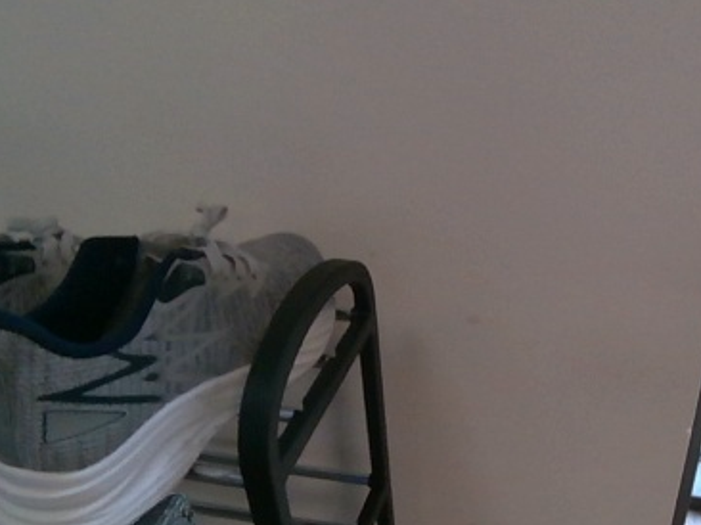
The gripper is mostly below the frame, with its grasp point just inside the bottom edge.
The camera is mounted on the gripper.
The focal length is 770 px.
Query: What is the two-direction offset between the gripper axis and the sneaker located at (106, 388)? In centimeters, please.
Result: Move the gripper 17 cm left and 12 cm down.
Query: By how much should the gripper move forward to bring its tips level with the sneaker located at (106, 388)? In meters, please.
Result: Looks like 0.22 m.
